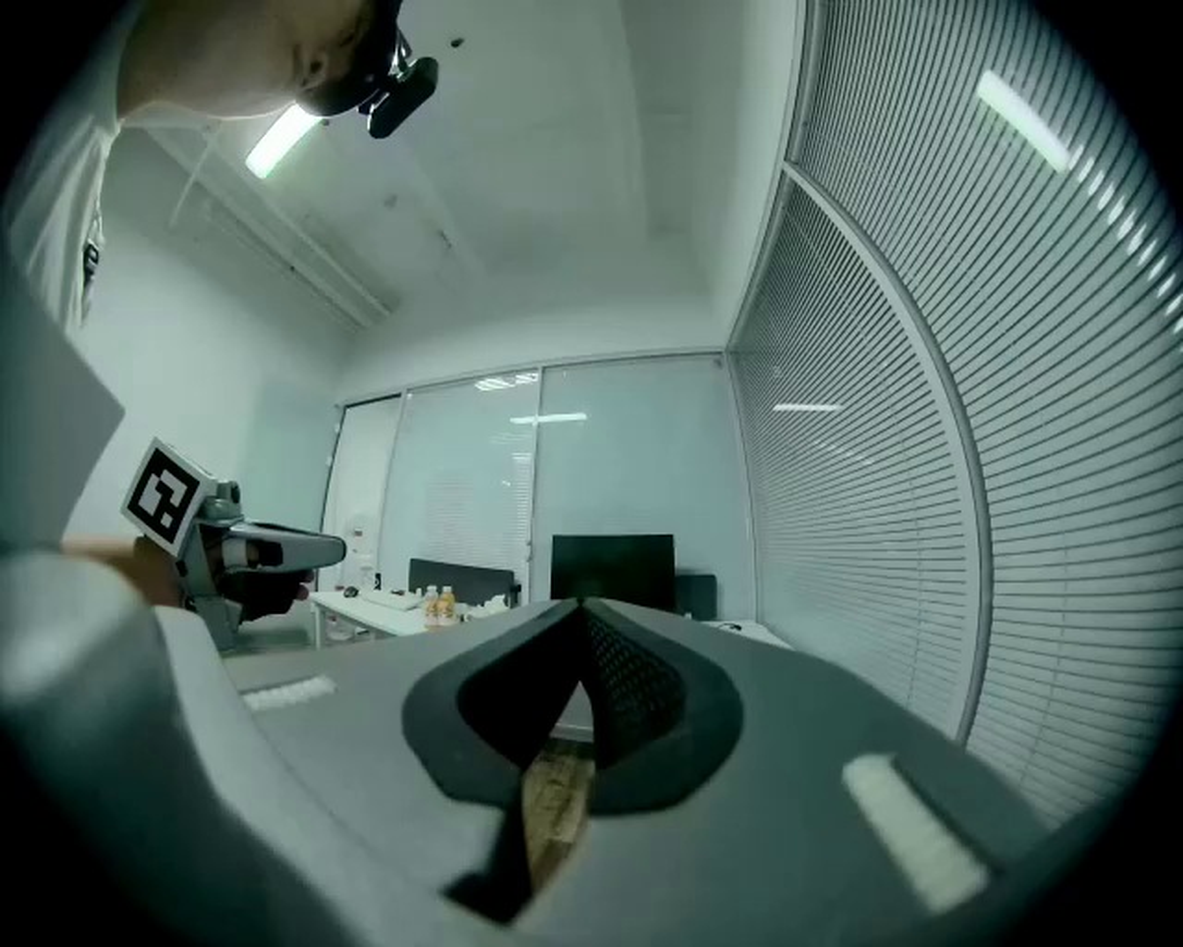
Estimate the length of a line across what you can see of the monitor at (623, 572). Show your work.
Real size ≈ 57.7 cm
Opposite edges: (551, 572), (673, 572)
Apparent size = 673 - 551 = 122 px
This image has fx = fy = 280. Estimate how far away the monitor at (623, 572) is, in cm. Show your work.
Depth = focal length × real size / apparent size = 280 × 57.7 / 122 = 132.4 cm
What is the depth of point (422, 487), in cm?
175.1
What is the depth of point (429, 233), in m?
1.714
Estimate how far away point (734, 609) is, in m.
1.233
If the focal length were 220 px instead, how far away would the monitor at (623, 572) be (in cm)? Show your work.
Depth = focal length × real size / apparent size = 220 × 57.7 / 122 = 104.0 cm
